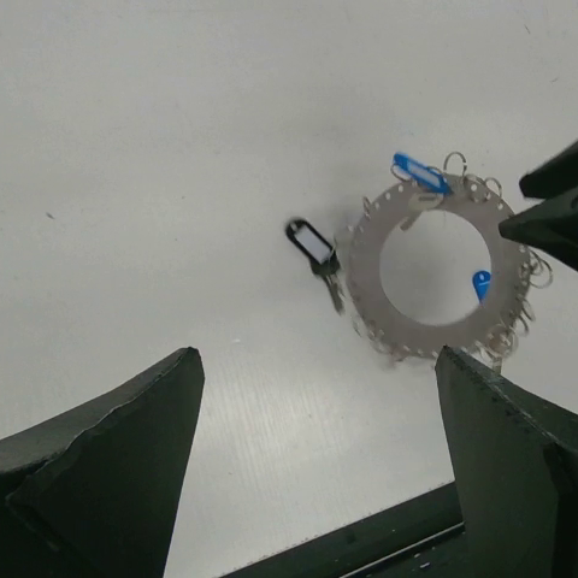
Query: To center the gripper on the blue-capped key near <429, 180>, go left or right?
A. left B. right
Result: B. right
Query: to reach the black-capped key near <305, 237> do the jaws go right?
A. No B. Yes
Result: A. No
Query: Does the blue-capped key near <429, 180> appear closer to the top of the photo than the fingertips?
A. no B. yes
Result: B. yes
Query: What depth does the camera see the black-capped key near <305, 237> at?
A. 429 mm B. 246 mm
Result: A. 429 mm
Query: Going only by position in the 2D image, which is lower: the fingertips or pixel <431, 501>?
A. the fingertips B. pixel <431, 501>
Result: B. pixel <431, 501>
